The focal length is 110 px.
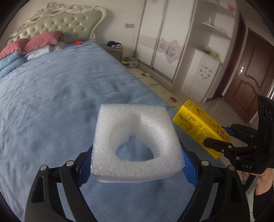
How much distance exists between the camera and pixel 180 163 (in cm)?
8.1

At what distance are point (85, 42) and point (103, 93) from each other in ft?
4.861

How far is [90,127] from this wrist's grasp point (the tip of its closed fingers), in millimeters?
111

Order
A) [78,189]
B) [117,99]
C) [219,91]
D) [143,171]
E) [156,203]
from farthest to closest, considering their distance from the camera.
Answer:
[219,91] → [117,99] → [156,203] → [143,171] → [78,189]

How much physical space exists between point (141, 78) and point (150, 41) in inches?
29.61

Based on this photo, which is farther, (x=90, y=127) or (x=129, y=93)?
(x=129, y=93)

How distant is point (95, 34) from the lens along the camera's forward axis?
1.379m

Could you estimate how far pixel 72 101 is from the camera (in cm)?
24.0

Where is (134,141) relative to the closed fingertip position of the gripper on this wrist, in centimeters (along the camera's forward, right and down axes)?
(5.8, -0.5, 1.6)

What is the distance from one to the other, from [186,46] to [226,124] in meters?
1.304

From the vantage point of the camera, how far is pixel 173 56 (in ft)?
4.211

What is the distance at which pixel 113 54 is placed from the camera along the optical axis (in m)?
1.533

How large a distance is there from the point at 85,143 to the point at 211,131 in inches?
8.40

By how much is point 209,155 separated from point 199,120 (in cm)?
10.5

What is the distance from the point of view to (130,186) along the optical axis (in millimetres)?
125

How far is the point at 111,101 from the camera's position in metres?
0.269

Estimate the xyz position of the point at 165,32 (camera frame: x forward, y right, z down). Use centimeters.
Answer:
(121.6, 42.9, -126.5)

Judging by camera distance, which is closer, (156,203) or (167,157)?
(167,157)

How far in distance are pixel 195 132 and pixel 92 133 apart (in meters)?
0.186

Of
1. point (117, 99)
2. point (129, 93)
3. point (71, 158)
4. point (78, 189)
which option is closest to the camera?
point (78, 189)

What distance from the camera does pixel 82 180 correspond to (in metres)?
0.060

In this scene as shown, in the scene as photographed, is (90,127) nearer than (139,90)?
Yes

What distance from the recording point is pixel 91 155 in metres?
0.079

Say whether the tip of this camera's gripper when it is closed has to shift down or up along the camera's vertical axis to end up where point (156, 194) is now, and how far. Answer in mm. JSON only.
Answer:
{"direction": "down", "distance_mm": 82}

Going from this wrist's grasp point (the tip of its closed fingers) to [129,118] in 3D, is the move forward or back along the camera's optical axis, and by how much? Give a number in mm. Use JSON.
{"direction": "back", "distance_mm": 19}

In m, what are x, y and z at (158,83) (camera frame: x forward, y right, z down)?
(1.604, 0.325, -0.490)

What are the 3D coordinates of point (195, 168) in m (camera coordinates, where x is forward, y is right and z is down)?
(0.064, 0.045, 0.041)
